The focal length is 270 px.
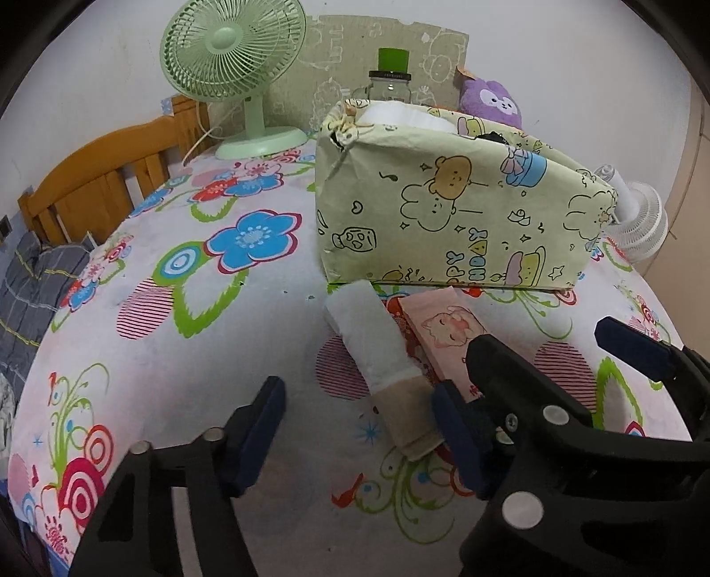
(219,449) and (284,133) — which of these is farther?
(284,133)

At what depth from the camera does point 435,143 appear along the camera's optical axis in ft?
0.32

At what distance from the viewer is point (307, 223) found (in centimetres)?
22.2

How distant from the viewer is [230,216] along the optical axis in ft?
0.76

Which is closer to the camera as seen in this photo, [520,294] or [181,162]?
[520,294]

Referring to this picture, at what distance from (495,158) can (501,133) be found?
0.17 meters

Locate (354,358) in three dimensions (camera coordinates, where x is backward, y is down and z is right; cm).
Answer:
(-12.7, 2.3, -0.1)

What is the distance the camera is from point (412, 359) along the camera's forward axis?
0.453 feet

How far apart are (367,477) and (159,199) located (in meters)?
0.39

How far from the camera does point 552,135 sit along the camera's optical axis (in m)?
0.47

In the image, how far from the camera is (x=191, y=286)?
169mm

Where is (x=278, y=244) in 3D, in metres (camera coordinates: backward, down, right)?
(-0.201, -0.050, -0.061)

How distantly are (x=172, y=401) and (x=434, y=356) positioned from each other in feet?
0.46

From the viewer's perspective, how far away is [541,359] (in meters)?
0.14

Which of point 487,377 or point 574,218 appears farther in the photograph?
point 574,218

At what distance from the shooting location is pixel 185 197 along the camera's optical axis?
0.27 m

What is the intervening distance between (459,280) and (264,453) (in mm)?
145
